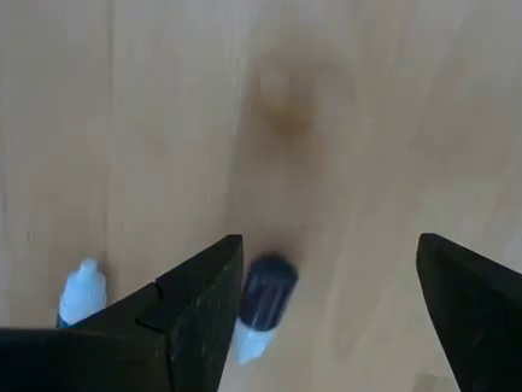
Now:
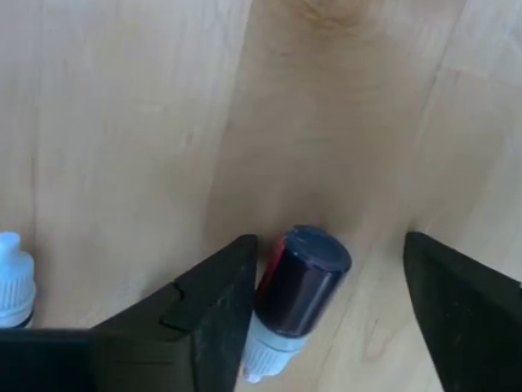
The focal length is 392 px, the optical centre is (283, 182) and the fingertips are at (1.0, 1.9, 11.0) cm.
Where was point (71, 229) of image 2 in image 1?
[129, 255]
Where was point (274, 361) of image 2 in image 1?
[254, 347]
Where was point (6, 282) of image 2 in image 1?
[89, 293]
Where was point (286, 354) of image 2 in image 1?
[261, 342]
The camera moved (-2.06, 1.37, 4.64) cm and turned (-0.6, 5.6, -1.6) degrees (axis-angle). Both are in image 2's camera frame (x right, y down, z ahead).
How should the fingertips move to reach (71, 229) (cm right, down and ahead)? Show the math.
In image 1: (129, 255)
Lens distortion: small
Corrected for the turn = (129, 255) rotated by (0.6, -5.6, 1.6) degrees = (81, 249)
Disparity in y = 249 - 229 = 20 px
Pixels from centre = 249 - 182 = 67 px
Depth = (focal length * move down - pixels from centre * move ahead) / disparity = (392 * 1.37 - 67 * 4.64) / 20 = (537.04 - 310.88) / 20 = 226.16 / 20 = 11.3 cm
Right of the camera = (x - centre x) * depth / focal length = (71 - 283) * 11.3 / 392 = -6.1 cm
Down from the camera = (y - centre y) * depth / focal length = (229 - 182) * 11.3 / 392 = 1.4 cm
Offset = (right, down, depth) - fingertips = (-6.1, 1.4, 11.3) - (1.0, 1.9, 11.0) = (-7.1, -0.5, 0.3) cm
Is that point where the fingertips would close? no
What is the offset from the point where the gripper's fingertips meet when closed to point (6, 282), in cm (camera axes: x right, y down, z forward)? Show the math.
In image 1: (89, 293)
Lens distortion: small
Corrected for the turn = (89, 293) rotated by (0.6, -5.6, 1.6) degrees = (36, 288)
Disparity in x = 36 - 6 = 30 px
Pixels from centre = 36 - 283 = -247 px
Depth = (focal length * move right - pixels from centre * move ahead) / disparity = (392 * (-2.06) - (-247) * 4.64) / 30 = (-807.52 - (-1146.08)) / 30 = 338.56 / 30 = 11.3 cm
Right of the camera = (x - centre x) * depth / focal length = (6 - 283) * 11.3 / 392 = -8.0 cm
Down from the camera = (y - centre y) * depth / focal length = (282 - 182) * 11.3 / 392 = 2.9 cm
Offset = (right, down, depth) - fingertips = (-8.0, 2.9, 11.3) - (1.0, 1.9, 11.0) = (-9.0, 1.0, 0.3) cm
Is that point where the fingertips would close? no
